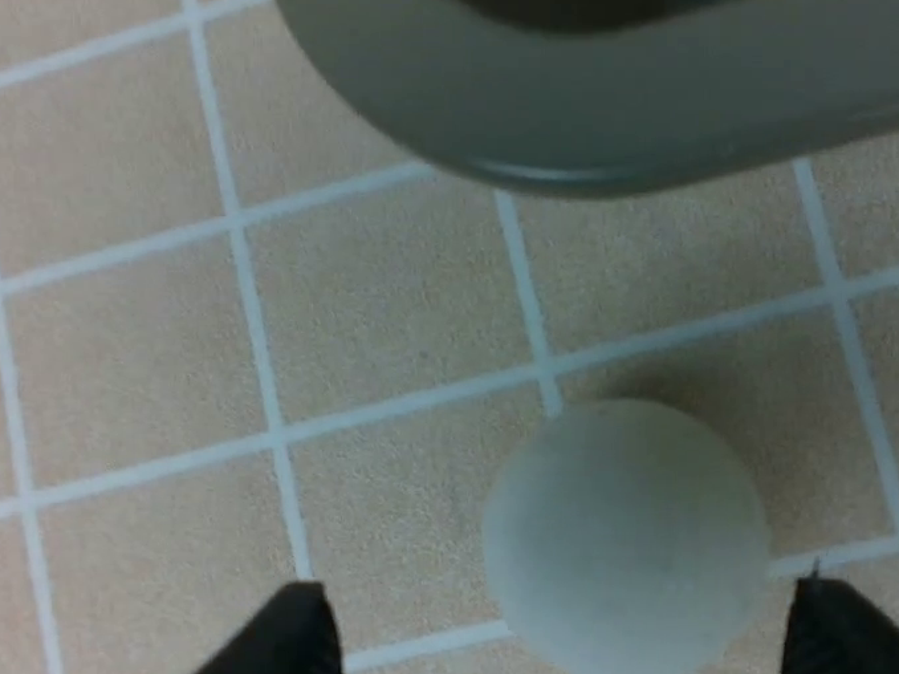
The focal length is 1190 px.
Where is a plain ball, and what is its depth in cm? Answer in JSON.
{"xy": [626, 535], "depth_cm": 15.3}
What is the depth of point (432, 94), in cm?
10.8
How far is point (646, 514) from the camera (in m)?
0.154
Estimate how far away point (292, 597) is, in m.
0.109
